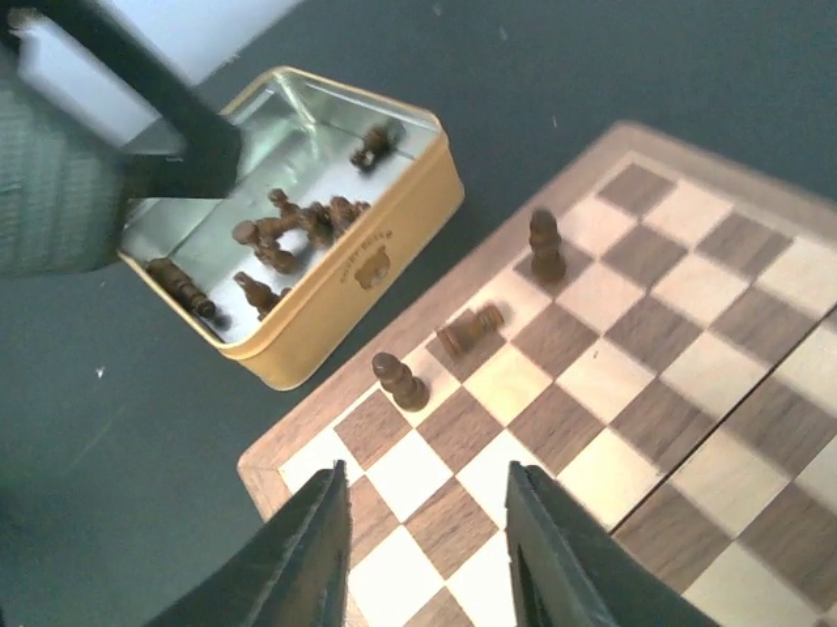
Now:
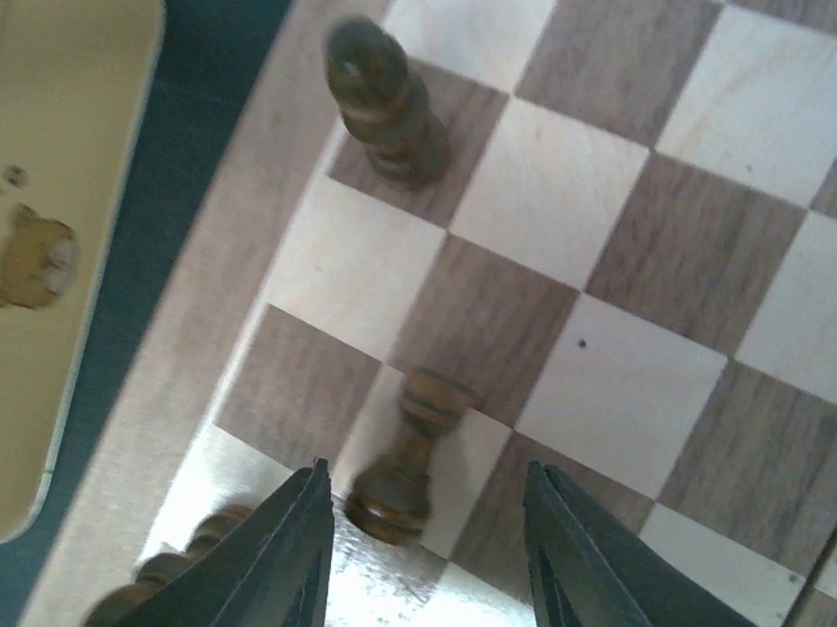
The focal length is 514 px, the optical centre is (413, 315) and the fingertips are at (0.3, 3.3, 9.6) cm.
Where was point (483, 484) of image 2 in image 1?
[533, 400]
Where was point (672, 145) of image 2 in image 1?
[656, 292]
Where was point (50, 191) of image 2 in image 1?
[393, 245]
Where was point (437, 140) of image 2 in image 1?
[561, 263]
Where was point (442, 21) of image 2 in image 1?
[579, 227]
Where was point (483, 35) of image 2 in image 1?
[592, 235]
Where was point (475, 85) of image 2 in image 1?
[583, 252]
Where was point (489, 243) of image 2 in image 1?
[569, 309]
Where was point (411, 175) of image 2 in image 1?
[545, 273]
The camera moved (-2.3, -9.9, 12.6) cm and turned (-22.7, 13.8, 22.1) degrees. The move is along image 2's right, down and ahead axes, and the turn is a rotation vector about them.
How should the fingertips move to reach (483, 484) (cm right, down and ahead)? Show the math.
In image 1: (533, 400)
Lens distortion: small
Without the rotation = (533, 400) rotated by (22.7, -13.8, -22.1) degrees = (393, 170)
Disparity in y = 170 − 484 = -314 px
Pixels from centre = 170 − 315 = -145 px
Depth = (focal length × move down − pixels from centre × move ahead) ÷ disparity = (514 × (-9.9) − (-145) × 12.6) ÷ (-314) = (-5088.6 − (-1827)) ÷ (-314) = -3261.6 ÷ (-314) = 10.4 cm
Right of the camera = (x − centre x) × depth ÷ focal length = (483 − 413) × 10.4 ÷ 514 = 1.4 cm
Down from the camera = (y − centre y) × depth ÷ focal length = (484 − 315) × 10.4 ÷ 514 = 3.4 cm
From the fingertips = (right, down, depth) − fingertips = (1.4, 3.4, 10.4) − (0.3, 3.3, 9.6) = (1.1, 0.1, 0.8) cm
Between the fingers? maybe
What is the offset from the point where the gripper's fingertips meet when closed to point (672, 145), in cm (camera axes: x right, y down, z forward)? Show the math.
In image 1: (656, 292)
Lens distortion: small
Without the rotation = (656, 292) rotated by (22.7, -13.8, -22.1) degrees = (473, 12)
Disparity in x = 473 − 672 = -199 px
Pixels from centre = 473 − 413 = 60 px
Depth = (focal length × move right − pixels from centre × move ahead) ÷ disparity = (514 × (-2.3) − 60 × 12.6) ÷ (-199) = (-1182.2 − 756) ÷ (-199) = -1938.2 ÷ (-199) = 9.7 cm
Right of the camera = (x − centre x) × depth ÷ focal length = (672 − 413) × 9.7 ÷ 514 = 4.9 cm
Down from the camera = (y − centre y) × depth ÷ focal length = (145 − 315) × 9.7 ÷ 514 = -3.2 cm
From the fingertips = (right, down, depth) − fingertips = (4.9, -3.2, 9.7) − (0.3, 3.3, 9.6) = (4.6, -6.5, 0.1) cm
Between the fingers? no
